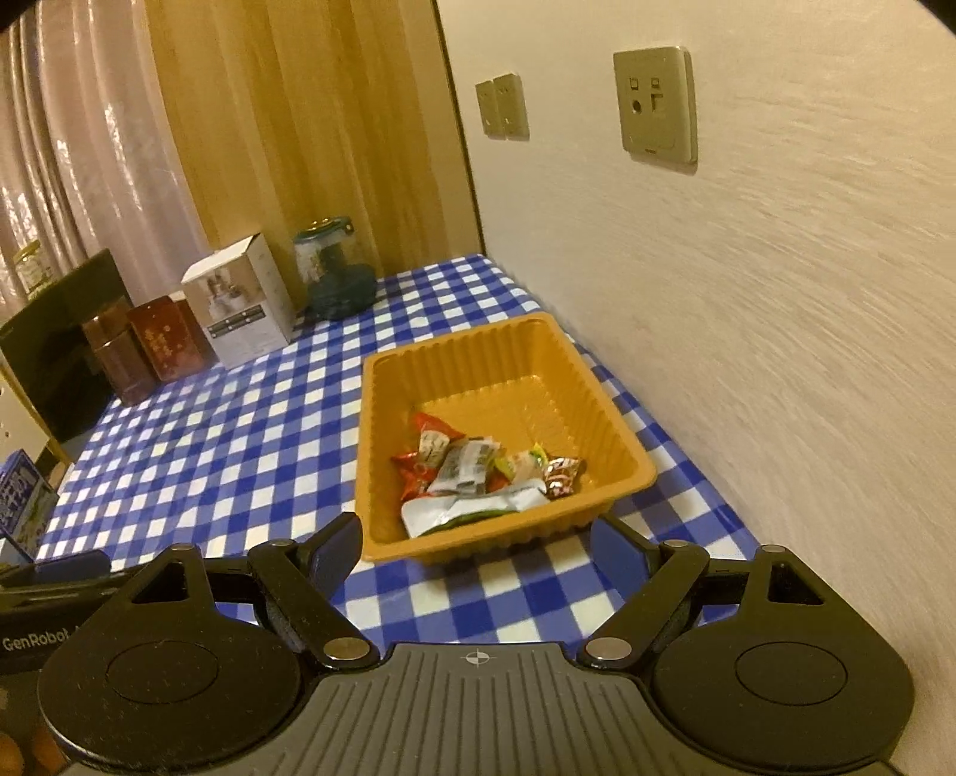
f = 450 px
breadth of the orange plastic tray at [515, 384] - 8.3 inches.
